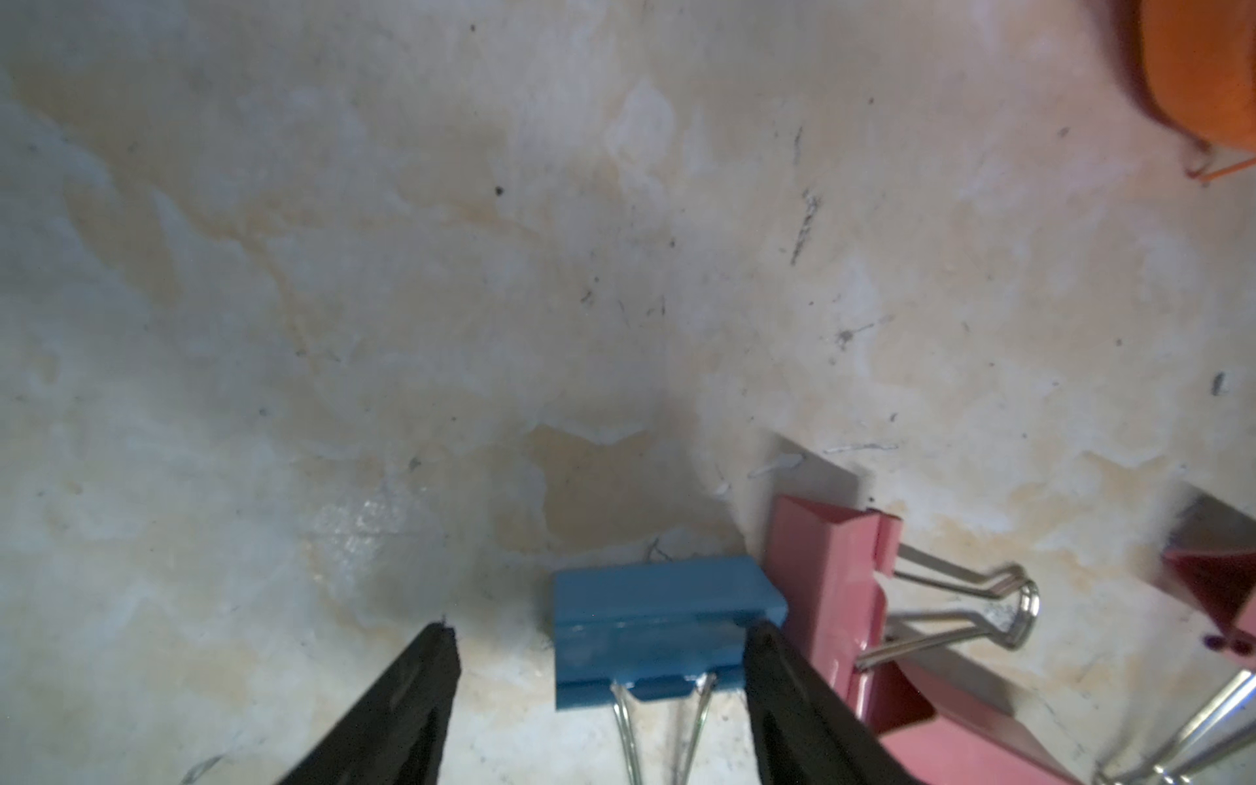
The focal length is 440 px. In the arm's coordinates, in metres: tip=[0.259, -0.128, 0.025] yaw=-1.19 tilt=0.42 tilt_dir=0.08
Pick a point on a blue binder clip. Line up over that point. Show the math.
Blue binder clip: at (656, 625)
Where the gripper would land: (609, 642)
Gap right in the picture ~ 0.010 m
Gap up in the picture ~ 0.004 m
Picture right, in the arm's axes = (cos(yaw), sin(yaw)) = (cos(-1.19), sin(-1.19)) = (0.372, -0.928)
Picture up, in the arm's axes = (-sin(yaw), cos(yaw)) = (0.928, 0.372)
Move = gap right * picture right + gap up * picture up = 0.010 * (0.372, -0.928) + 0.004 * (0.928, 0.372) = (0.007, -0.008) m
New position = tip + move = (0.259, -0.128) + (0.007, -0.008) = (0.266, -0.136) m
Length of the move = sqrt(0.007**2 + (-0.008)**2) = 0.011 m
Lined up already (within 0.02 m)? 0.011 < 0.02, so yes
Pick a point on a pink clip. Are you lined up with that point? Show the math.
Pink clip: at (826, 577)
Where the gripper would land: (609, 642)
Gap right in the picture ~ 0.049 m
Gap up in the picture ~ 0.012 m
Picture right, in the arm's axes = (cos(yaw), sin(yaw)) = (cos(-1.19), sin(-1.19)) = (0.372, -0.928)
Picture up, in the arm's axes = (-sin(yaw), cos(yaw)) = (0.928, 0.372)
Move = gap right * picture right + gap up * picture up = 0.049 * (0.372, -0.928) + 0.012 * (0.928, 0.372) = (0.029, -0.041) m
New position = tip + move = (0.259, -0.128) + (0.029, -0.041) = (0.288, -0.169) m
Length of the move = sqrt(0.029**2 + (-0.041)**2) = 0.050 m
Lined up (within 0.02 m)? 0.050 >= 0.02, so no
